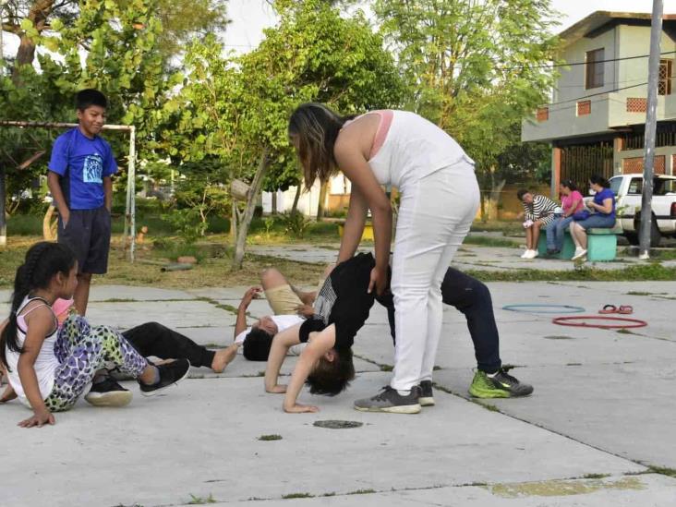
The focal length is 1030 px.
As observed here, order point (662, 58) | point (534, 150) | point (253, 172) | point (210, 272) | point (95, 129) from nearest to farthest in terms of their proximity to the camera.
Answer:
point (95, 129), point (210, 272), point (253, 172), point (662, 58), point (534, 150)

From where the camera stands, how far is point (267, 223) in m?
26.5

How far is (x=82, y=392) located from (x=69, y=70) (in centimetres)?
1198

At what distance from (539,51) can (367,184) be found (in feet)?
84.2

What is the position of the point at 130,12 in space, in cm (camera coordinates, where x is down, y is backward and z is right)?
(-369, -1580, -317)

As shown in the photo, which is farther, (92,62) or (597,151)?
(597,151)

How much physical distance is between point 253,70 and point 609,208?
6529 millimetres

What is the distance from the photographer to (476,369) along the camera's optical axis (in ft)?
20.1

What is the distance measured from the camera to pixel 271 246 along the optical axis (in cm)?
2203

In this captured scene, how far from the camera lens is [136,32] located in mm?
16141

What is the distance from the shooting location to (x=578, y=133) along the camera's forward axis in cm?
3631

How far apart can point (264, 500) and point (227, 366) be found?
3.02 meters

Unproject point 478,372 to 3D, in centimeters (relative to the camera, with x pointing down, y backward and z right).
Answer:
(64, -554, 76)

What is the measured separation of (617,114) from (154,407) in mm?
31153

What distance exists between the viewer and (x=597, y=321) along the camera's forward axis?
356 inches

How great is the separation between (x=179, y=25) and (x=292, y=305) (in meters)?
24.9

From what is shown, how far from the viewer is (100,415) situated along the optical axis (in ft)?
16.4

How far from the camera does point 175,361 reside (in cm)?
555

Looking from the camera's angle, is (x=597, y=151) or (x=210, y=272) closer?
(x=210, y=272)

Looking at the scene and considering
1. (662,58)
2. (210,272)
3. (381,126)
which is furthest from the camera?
(662,58)

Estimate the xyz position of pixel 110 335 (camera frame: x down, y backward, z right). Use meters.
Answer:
(0.41, -5.10, -1.12)

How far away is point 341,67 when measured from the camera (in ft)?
59.6

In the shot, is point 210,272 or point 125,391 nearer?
point 125,391
